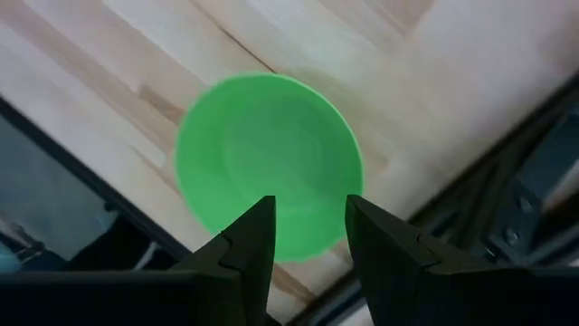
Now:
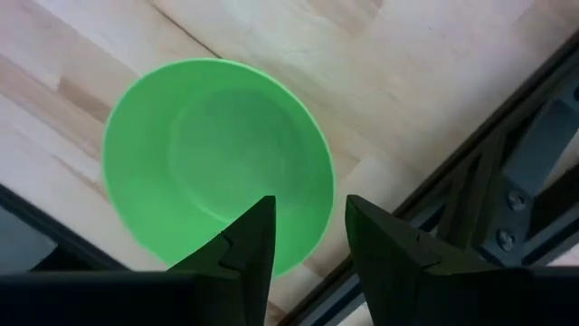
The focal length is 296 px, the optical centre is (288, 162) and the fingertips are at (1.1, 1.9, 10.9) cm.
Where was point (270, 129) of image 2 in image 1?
[311, 130]
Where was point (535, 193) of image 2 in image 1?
[544, 197]
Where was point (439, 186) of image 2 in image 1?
[460, 189]
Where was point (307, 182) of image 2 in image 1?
[340, 178]
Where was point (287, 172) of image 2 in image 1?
[322, 168]
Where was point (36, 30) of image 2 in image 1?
[126, 46]
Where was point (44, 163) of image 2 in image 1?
[125, 154]
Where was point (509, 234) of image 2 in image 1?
[515, 231]
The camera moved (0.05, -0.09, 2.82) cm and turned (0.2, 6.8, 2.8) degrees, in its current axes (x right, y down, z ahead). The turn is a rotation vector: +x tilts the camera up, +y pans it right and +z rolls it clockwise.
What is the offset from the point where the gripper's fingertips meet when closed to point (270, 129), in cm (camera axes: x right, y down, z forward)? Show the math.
Same point in image 1: (311, 130)
Lens distortion: small
Without the rotation = (311, 130) rotated by (-0.2, -6.8, -2.8) degrees = (274, 131)
Disparity in x = 274 − 270 = 4 px, too small to triangulate
Depth ≈ 17.4 cm
Right of the camera = (x − centre x) × depth ÷ focal length = (270 − 288) × 17.4 ÷ 296 = -1.1 cm
Down from the camera = (y − centre y) × depth ÷ focal length = (129 − 162) × 17.4 ÷ 296 = -1.9 cm
Offset = (right, down, depth) − fingertips = (-1.1, -1.9, 17.4) − (1.1, 1.9, 10.9) = (-2.2, -3.8, 6.5) cm
Between the fingers? no
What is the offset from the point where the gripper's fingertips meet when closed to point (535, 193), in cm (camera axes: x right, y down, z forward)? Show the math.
Same point in image 1: (544, 197)
Lens distortion: small
Without the rotation = (544, 197) rotated by (-0.2, -6.8, -2.8) degrees = (489, 184)
Disparity in x = 489 − 535 = -46 px
Pixels from centre = 489 − 288 = 201 px
Depth = (focal length × move right − pixels from centre × move ahead) ÷ disparity = (296 × 0.05 − 201 × 2.82) ÷ (-46) = (14.8 − 566.82) ÷ (-46) = -552.02 ÷ (-46) = 12.0 cm
Right of the camera = (x − centre x) × depth ÷ focal length = (535 − 288) × 12.0 ÷ 296 = 10.0 cm
Down from the camera = (y − centre y) × depth ÷ focal length = (193 − 162) × 12.0 ÷ 296 = 1.3 cm
Offset = (right, down, depth) − fingertips = (10.0, 1.3, 12.0) − (1.1, 1.9, 10.9) = (8.9, -0.6, 1.1) cm
Between the fingers? no
